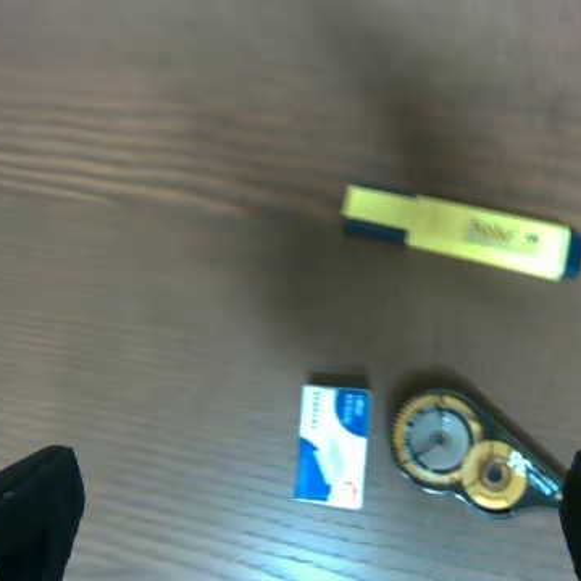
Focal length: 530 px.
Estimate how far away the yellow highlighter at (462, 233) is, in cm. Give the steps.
True size ≈ 2.6 cm
Endpoints: (457, 258), (469, 206)
Size in pixels = √((469 − 457)² + (258 − 206)²) = 53 px
Distance = focal length × true size / size in pixels = 530 × 2.6 / 53 = 26.0 cm
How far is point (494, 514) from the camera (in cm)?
23.2
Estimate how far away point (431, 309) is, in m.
0.260
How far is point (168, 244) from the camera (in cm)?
28.0
